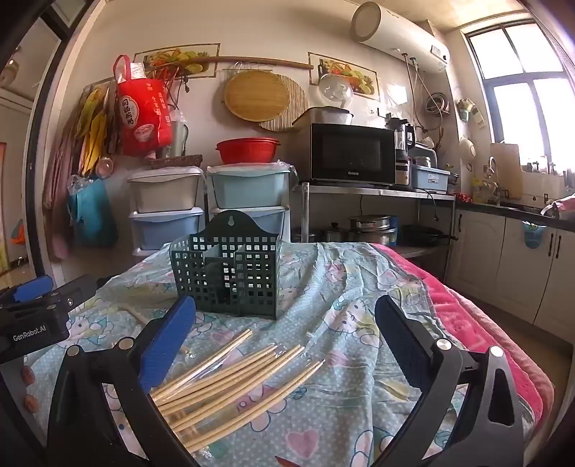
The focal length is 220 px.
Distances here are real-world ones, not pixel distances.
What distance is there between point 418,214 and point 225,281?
1722 millimetres

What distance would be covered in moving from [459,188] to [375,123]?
874 millimetres

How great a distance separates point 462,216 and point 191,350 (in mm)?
1670

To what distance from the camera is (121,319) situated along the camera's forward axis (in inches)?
10.76

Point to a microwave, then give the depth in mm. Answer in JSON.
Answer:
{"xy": [350, 154], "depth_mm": 881}

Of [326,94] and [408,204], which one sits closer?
[326,94]

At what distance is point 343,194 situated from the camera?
4.505 feet

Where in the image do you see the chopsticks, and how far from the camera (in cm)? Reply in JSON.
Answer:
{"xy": [233, 380], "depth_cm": 19.1}

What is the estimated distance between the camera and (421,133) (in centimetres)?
146.8

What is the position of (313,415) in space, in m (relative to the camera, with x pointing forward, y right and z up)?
(0.152, 0.025, -0.165)

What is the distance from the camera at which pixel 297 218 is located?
4.266 ft

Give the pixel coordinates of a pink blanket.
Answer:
(474, 323)

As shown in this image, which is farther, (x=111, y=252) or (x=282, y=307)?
(x=111, y=252)

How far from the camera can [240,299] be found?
0.33m

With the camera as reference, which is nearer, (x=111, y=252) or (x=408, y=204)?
(x=111, y=252)

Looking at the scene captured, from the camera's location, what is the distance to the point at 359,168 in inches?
34.97

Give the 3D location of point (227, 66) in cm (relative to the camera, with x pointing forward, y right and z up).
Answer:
(100.5, -34.7, 101.9)

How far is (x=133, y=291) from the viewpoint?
368mm

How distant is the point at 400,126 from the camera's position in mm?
1040

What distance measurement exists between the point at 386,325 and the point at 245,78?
53.99 inches
